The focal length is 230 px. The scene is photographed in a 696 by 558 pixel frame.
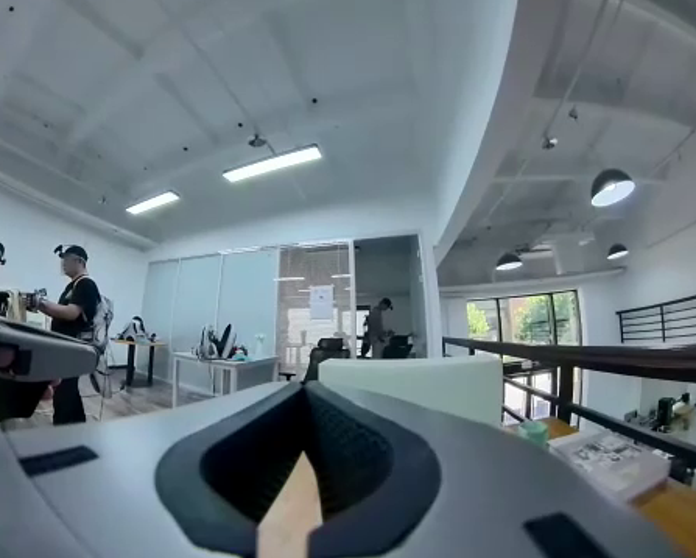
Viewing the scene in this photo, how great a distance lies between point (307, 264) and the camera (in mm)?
3261

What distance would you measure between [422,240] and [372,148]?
1491mm

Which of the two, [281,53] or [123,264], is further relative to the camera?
[123,264]

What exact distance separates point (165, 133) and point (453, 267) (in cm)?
610.2

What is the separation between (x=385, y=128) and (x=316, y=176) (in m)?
1.270

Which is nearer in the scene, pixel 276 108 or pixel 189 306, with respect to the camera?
pixel 276 108

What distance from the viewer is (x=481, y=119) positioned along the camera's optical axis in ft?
3.802

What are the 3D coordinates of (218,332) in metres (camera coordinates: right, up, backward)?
(-1.986, -0.868, -3.264)

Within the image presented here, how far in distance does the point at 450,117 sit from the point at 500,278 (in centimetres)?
448.5

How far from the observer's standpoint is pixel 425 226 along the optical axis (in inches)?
119.71

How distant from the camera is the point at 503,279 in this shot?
16.718 ft

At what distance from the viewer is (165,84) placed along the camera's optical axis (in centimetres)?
169.5

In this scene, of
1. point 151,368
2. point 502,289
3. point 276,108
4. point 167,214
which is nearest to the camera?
point 276,108

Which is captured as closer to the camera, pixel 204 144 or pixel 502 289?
pixel 204 144

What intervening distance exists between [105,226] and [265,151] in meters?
3.462

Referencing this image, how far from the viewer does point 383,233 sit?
313.4 cm

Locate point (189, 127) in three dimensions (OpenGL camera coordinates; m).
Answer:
(-2.095, 2.094, -2.370)

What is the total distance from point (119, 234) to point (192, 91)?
3372 mm

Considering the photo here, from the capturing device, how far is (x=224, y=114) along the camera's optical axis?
233.1 cm

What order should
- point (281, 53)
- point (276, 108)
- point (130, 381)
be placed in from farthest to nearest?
point (130, 381)
point (276, 108)
point (281, 53)

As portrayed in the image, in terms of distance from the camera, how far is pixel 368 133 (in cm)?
287.2

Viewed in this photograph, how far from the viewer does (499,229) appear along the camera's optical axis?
515.0 cm

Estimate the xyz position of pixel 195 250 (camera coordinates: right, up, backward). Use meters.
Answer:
(-2.760, 0.515, -3.682)
